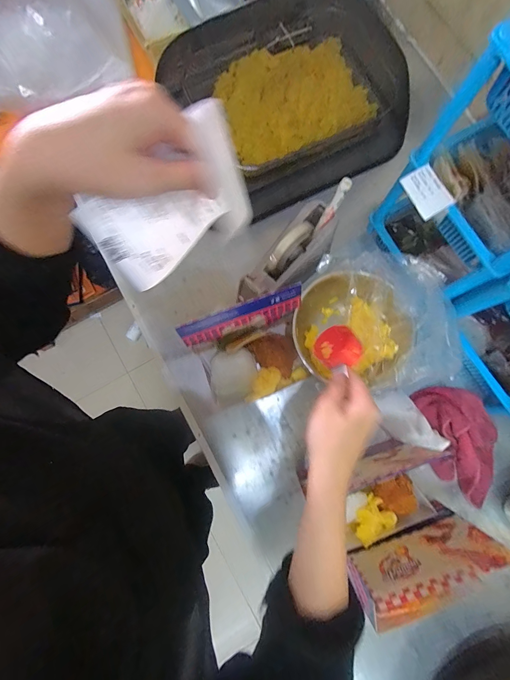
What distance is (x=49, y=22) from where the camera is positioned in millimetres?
650

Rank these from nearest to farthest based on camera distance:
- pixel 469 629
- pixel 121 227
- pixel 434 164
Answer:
pixel 121 227 < pixel 434 164 < pixel 469 629

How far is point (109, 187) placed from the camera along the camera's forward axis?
0.201 m

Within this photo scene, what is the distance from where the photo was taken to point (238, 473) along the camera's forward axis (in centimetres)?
50.9

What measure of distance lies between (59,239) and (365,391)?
0.313 metres

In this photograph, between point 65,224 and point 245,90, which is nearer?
point 65,224

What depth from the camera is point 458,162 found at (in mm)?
405

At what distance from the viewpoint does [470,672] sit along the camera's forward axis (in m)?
0.426

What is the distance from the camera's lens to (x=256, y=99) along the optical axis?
596mm

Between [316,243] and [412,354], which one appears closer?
[412,354]

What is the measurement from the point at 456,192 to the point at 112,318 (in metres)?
1.289

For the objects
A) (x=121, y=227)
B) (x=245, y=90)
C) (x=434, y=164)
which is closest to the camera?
(x=121, y=227)

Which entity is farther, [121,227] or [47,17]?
[47,17]

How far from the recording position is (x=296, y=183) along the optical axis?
0.623 meters

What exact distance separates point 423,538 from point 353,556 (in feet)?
0.327

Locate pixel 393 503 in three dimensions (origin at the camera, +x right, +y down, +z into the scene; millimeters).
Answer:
(204, 244, 452)

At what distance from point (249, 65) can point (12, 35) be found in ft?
1.643

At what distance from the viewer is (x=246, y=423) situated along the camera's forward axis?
20.57 inches

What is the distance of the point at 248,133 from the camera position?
0.592 metres

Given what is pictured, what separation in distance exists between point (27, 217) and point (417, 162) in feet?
1.456

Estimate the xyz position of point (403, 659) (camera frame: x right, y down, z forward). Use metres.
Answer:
(0.222, 0.482, 0.454)

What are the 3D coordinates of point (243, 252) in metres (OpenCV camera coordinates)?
(-0.024, -0.165, 0.585)

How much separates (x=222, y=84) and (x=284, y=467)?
73.6 centimetres
